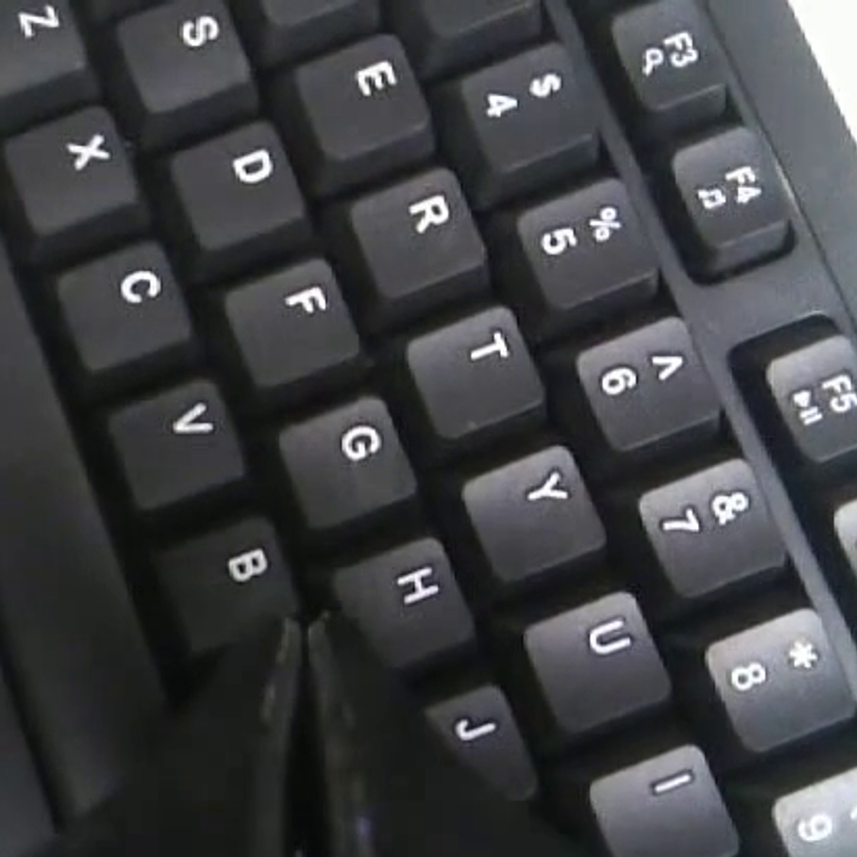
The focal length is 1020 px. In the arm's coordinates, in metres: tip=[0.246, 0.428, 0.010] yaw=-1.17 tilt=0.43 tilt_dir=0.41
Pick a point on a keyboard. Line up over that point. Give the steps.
Keyboard: pixel (503, 332)
Where the gripper would land: (302, 741)
Error right in the picture ≈ 0.023 m
Error up in the picture ≈ 0.050 m
Picture right, in the arm's axes = (cos(yaw), sin(yaw)) = (cos(-1.17), sin(-1.17)) = (0.390, -0.921)
Picture up, in the arm's axes = (-sin(yaw), cos(yaw)) = (0.921, 0.390)
Move = error right * picture right + error up * picture up = 0.023 * (0.390, -0.921) + 0.050 * (0.921, 0.390) = (0.055, -0.002) m
Goal = tip + move = (0.246, 0.428) + (0.055, -0.002) = (0.301, 0.426) m
Length of the move = sqrt(0.055^2 + (-0.002)^2) = 0.055 m
Already lined up (within 0.02 m)? 0.055 >= 0.02, so no
